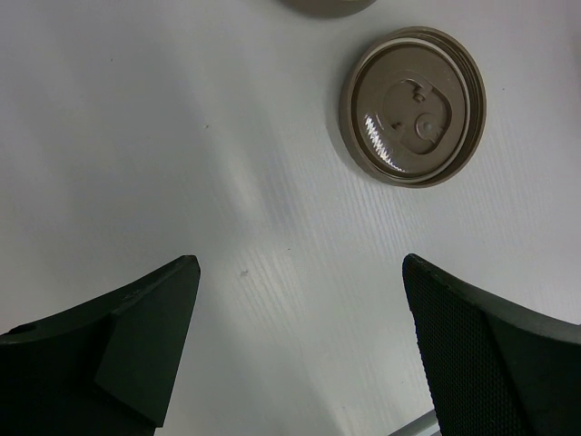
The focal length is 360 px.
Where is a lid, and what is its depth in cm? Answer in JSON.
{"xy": [412, 115], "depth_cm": 27.2}
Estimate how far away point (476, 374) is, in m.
0.09
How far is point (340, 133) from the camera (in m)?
0.26
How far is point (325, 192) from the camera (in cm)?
26.7
